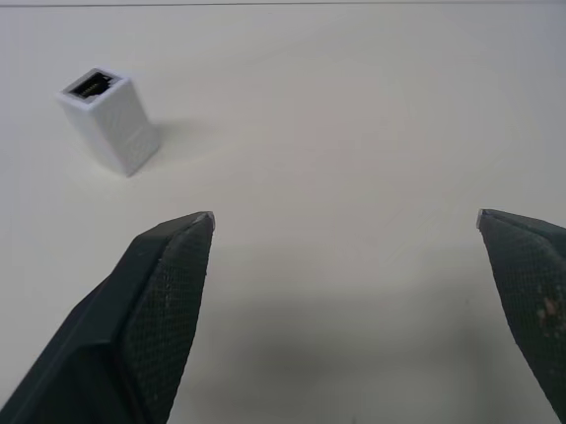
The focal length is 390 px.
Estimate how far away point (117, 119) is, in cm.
14.4
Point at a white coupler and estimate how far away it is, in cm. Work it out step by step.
Position in the image: (108, 118)
Edges: (83, 75), (144, 164)
Span in pixels = sqrt((144 - 83)^2 + (164 - 75)^2) = 108 px
Actual span ≈ 4.1 cm
Distance = focal length * actual span / span in pixels = 390 * 4.1 / 108 = 14.8 cm
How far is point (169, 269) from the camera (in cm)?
7.2
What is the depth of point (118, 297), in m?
0.062
